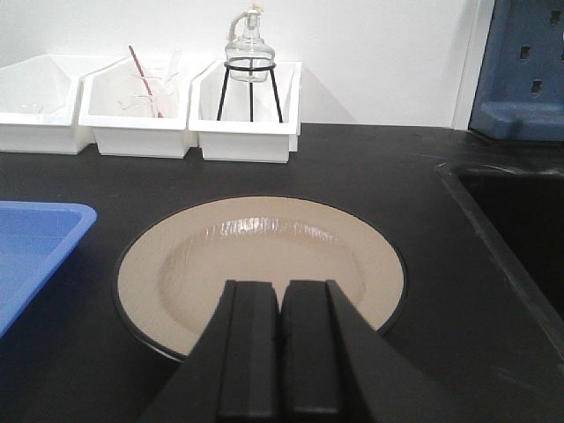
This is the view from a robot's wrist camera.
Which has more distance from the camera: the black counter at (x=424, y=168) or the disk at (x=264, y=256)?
The black counter lies farther out.
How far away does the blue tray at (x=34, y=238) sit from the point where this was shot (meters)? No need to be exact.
Roughly 0.45 m.
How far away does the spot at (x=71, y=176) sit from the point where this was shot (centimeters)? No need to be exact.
About 60 cm from the camera.
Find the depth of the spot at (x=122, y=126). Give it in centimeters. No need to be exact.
62 cm or so.
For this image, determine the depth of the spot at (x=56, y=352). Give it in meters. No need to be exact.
Estimated at 0.32 m.
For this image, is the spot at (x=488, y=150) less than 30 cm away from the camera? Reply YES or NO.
NO
